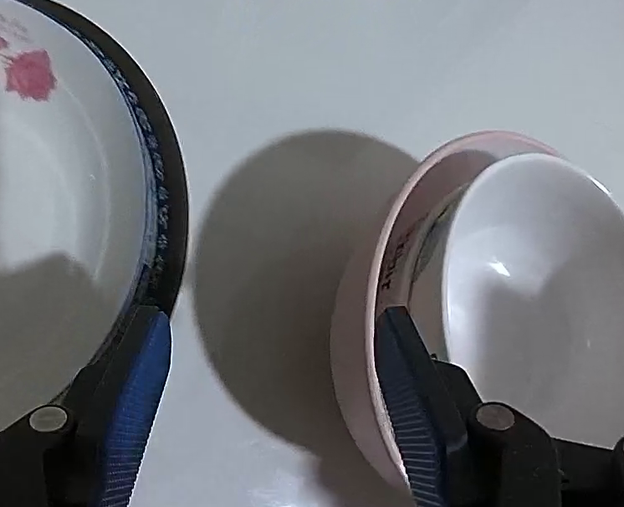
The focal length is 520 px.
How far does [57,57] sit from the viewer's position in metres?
0.17

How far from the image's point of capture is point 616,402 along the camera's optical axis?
170 millimetres

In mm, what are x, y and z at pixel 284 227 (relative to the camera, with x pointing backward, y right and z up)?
(-230, -12, 11)

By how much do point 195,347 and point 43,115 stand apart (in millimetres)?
111

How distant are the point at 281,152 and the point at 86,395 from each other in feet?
0.56

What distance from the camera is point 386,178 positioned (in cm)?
25.9

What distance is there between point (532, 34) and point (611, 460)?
37.0cm

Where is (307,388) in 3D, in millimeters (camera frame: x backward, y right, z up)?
(-216, -1, -58)

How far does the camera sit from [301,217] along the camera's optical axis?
23.4cm

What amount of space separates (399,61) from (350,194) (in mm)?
97

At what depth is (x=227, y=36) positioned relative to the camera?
0.792 feet

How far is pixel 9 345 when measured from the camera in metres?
0.16

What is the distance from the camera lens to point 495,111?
308 millimetres

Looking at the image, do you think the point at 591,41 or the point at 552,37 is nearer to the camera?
the point at 552,37

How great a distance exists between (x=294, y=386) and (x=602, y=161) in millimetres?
296

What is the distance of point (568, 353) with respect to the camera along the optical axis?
0.19 m

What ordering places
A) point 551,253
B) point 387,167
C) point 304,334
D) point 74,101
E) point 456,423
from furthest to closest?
point 387,167 > point 304,334 > point 551,253 > point 74,101 > point 456,423

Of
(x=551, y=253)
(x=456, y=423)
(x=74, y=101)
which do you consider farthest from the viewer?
(x=551, y=253)

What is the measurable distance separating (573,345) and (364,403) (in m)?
0.10

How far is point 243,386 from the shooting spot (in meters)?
0.20

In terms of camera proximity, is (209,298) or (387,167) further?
(387,167)

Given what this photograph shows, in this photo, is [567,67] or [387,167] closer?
[387,167]

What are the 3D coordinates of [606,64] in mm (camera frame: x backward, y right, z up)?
(-400, 280, 166)
